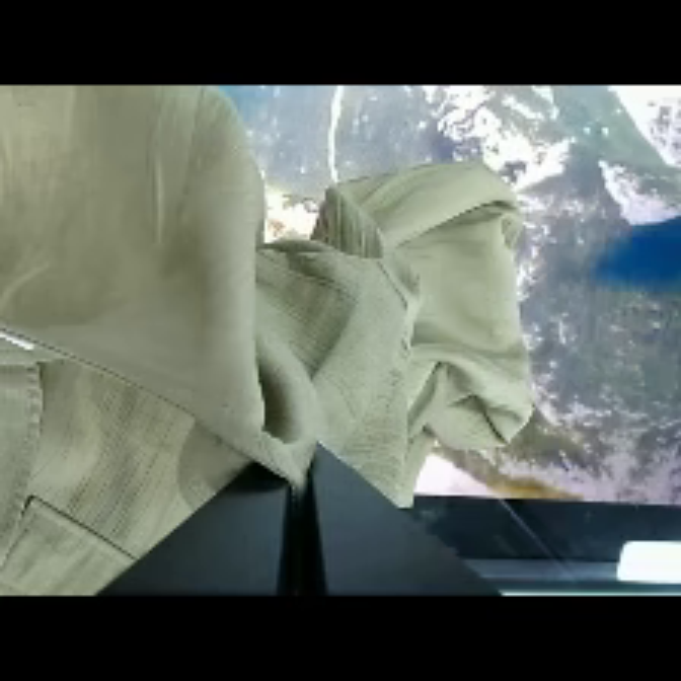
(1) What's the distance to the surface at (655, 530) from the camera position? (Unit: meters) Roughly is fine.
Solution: about 0.46 m
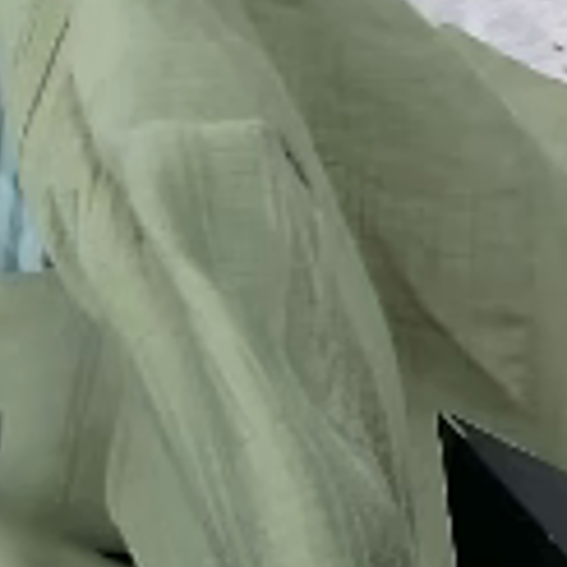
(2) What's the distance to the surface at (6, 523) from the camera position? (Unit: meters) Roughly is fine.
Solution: about 0.42 m
